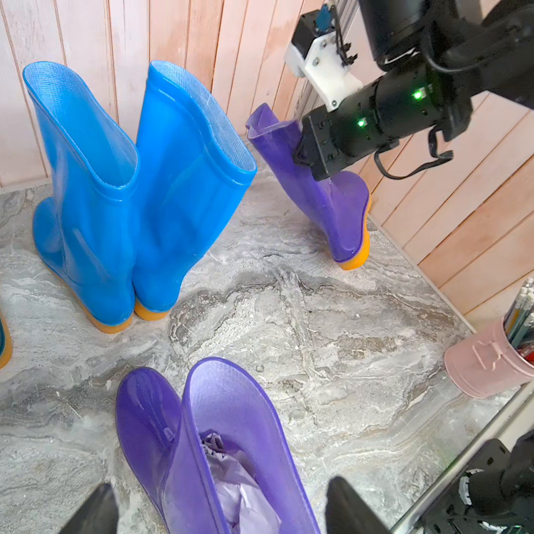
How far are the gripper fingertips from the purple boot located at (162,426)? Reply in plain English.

Close to 29.3 centimeters.

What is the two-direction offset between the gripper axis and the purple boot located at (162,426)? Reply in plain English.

Shift 6.6 centimeters to the left and 19.3 centimeters down.

